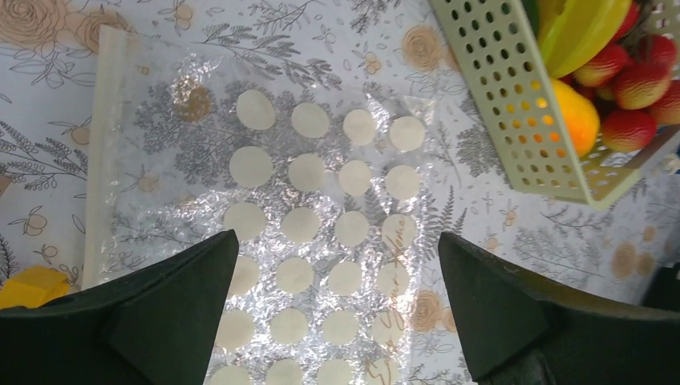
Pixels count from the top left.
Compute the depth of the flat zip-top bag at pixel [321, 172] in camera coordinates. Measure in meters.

0.278

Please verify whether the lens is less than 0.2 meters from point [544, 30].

no

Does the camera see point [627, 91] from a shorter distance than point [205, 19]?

no

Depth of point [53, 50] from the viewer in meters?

0.212

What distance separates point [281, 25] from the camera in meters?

0.259

